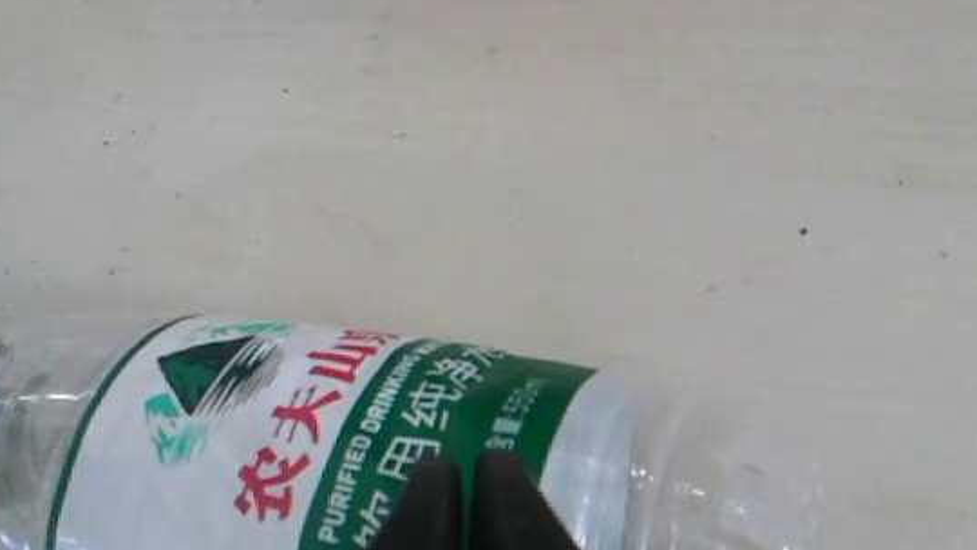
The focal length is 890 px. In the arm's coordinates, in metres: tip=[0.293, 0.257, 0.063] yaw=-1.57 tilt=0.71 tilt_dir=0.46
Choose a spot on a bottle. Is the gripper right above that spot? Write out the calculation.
Bottle: at (243, 482)
Where the gripper would land: (594, 520)
Error right in the picture ≈ -0.039 m
Error up in the picture ≈ 0.005 m
Picture right, in the arm's axes = (cos(yaw), sin(yaw)) = (cos(-1.57), sin(-1.57)) = (0.001, -1.000)
Picture up, in the arm's axes = (-sin(yaw), cos(yaw)) = (1.000, 0.001)
Move = error right × picture right + error up × picture up = -0.039 × (0.001, -1.000) + 0.005 × (1.000, 0.001) = (0.005, 0.039) m
Target = tip + move = (0.293, 0.257) + (0.005, 0.039) = (0.298, 0.296) m
Distance to move = √(0.005² + 0.039²) = 0.039 m
Lined up (within 0.02 m)? 0.039 ≥ 0.02, so no
